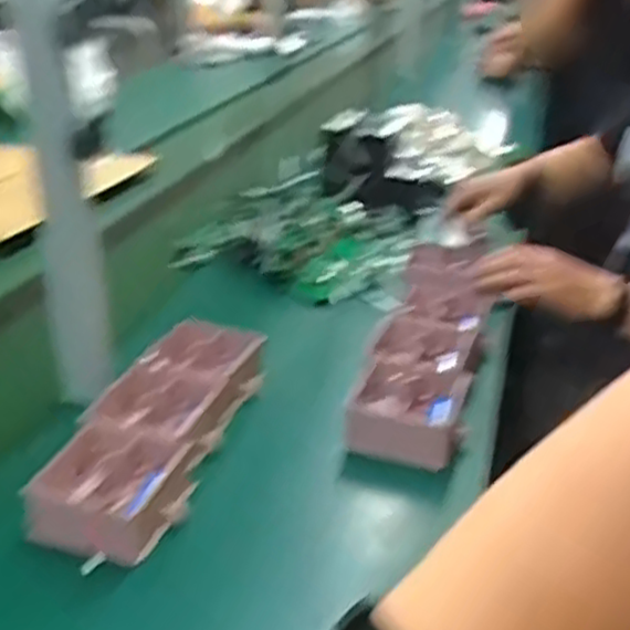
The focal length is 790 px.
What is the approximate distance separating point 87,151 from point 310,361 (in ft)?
1.575

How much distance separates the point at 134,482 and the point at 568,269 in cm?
52.4

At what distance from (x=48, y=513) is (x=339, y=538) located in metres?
0.292

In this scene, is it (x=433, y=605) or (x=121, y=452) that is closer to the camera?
(x=433, y=605)

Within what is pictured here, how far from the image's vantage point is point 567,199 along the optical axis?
4.471 ft

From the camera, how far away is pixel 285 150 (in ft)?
7.478

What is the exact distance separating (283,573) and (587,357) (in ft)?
2.052

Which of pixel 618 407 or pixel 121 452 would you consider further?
pixel 121 452

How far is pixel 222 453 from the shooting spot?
756 millimetres

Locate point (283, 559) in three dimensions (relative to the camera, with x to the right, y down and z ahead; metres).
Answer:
(-0.031, 0.239, 0.772)

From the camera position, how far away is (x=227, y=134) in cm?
226.4

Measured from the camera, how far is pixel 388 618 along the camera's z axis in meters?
0.315

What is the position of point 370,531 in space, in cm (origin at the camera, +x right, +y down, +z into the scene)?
(5.5, 21.3, 77.8)

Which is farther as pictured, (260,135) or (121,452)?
(260,135)

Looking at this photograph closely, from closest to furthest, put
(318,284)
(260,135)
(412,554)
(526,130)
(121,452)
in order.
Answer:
(121,452) → (412,554) → (318,284) → (260,135) → (526,130)

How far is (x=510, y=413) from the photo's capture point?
1250 mm

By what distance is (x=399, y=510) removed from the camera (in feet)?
2.532

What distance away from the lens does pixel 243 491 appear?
2.484 ft

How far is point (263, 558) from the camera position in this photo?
76.6 centimetres

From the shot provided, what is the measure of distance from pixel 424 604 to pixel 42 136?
1.888 feet

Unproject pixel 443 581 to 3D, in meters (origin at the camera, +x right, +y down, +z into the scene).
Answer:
(0.050, 0.104, 0.309)

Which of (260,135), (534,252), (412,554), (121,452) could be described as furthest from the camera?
(260,135)

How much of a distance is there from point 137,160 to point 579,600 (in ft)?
4.369
